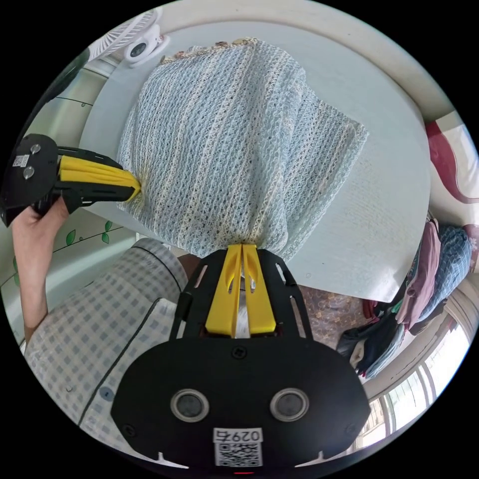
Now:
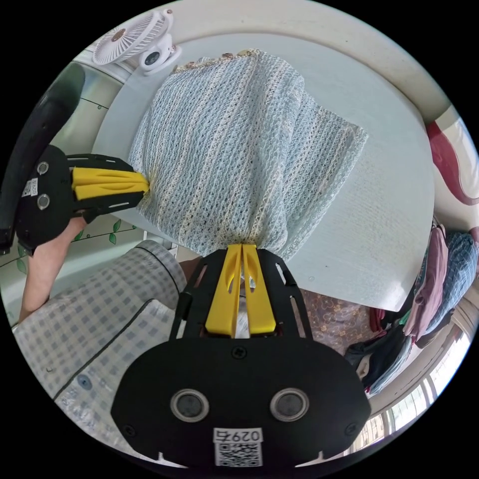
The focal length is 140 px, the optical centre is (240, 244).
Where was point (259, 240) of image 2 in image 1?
[260, 241]
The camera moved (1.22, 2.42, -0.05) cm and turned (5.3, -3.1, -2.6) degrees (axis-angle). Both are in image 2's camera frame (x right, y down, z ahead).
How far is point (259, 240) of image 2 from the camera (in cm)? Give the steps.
In image 1: (260, 241)
Lens distortion: small
Corrected for the turn = (260, 241) rotated by (-5.3, 3.1, 2.6) degrees = (268, 255)
Disparity in y = 255 − 240 = 15 px
Pixels from centre = 255 − 244 = 11 px
Depth = (focal length × move down − pixels from centre × move ahead) / disparity = (140 × 2.42 − 11 × (-0.05)) / 15 = (338.8 − (-0.55)) / 15 = 339.35 / 15 = 22.6 cm
